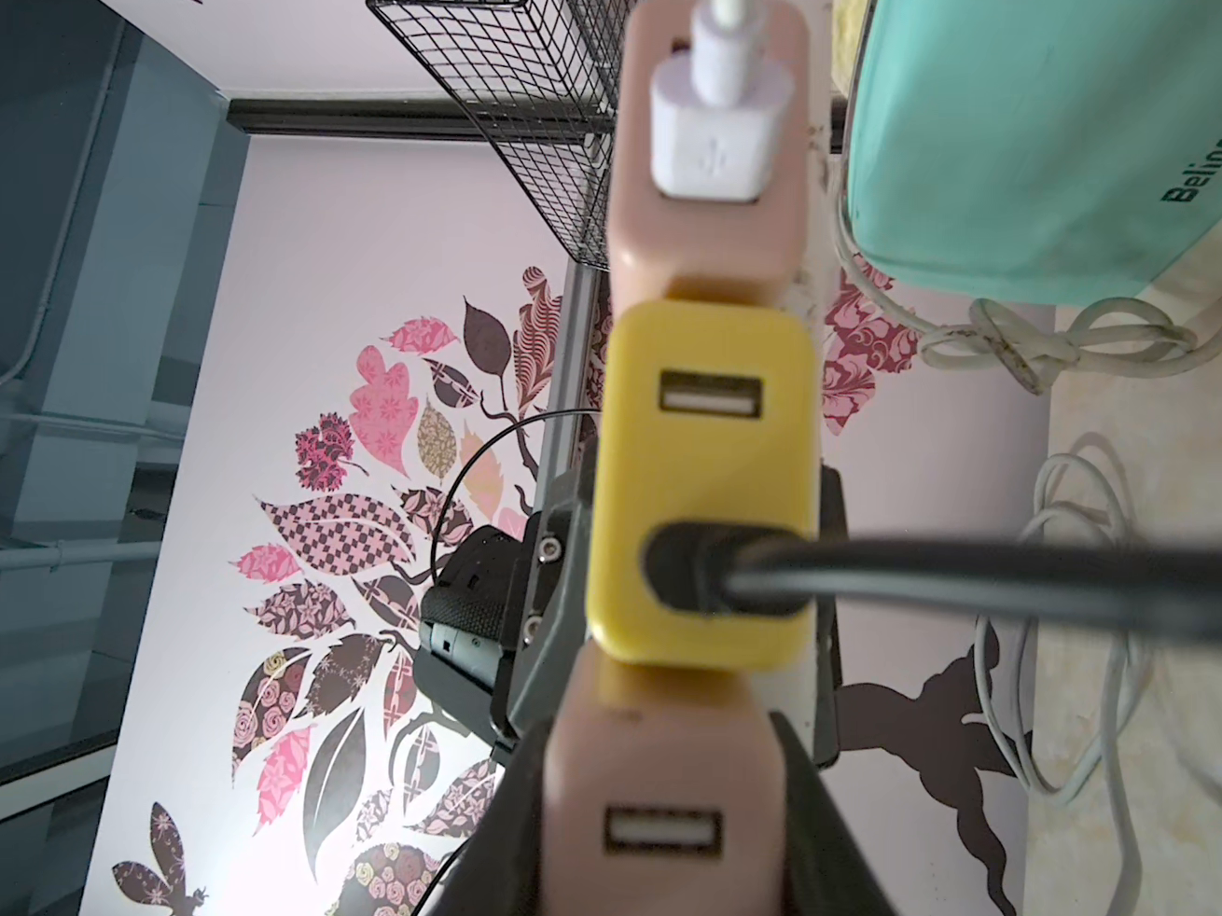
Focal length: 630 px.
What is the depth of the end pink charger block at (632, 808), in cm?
6.5
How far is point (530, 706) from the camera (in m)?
0.155
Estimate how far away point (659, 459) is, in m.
0.071
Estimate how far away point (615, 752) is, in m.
0.065
